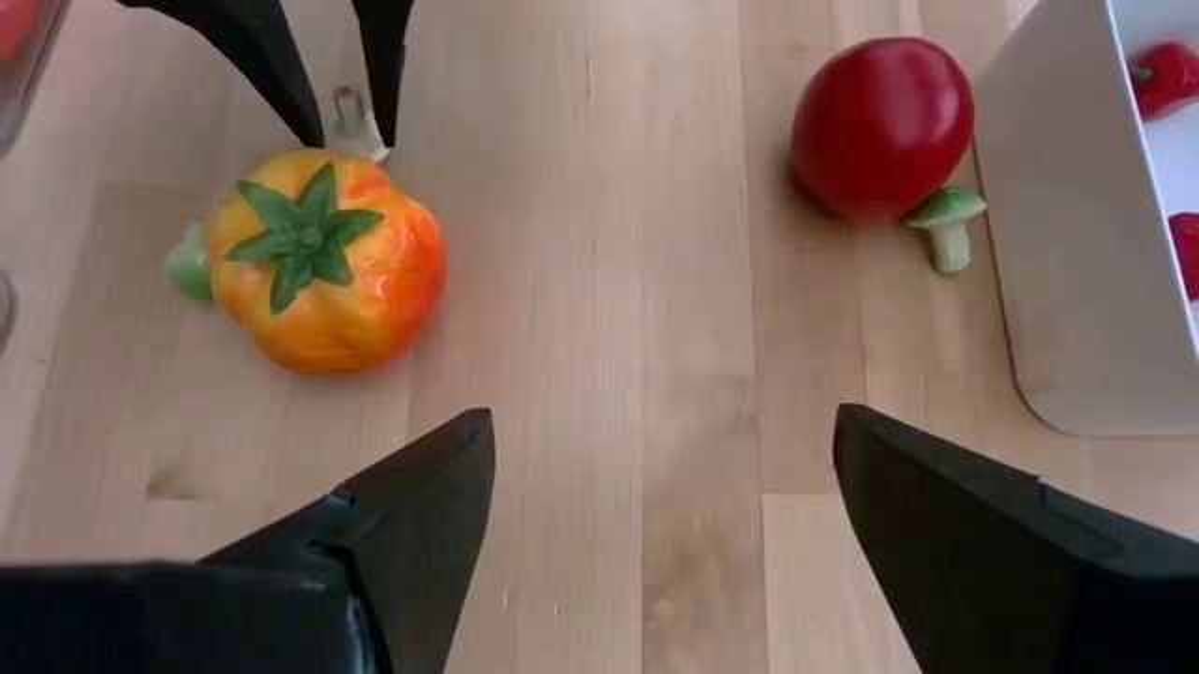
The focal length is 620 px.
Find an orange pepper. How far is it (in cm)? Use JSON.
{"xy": [323, 244], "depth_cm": 19.4}
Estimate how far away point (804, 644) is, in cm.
23.0
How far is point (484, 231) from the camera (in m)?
0.266
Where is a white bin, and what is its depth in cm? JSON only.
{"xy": [1089, 176], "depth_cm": 22.2}
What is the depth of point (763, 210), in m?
0.278
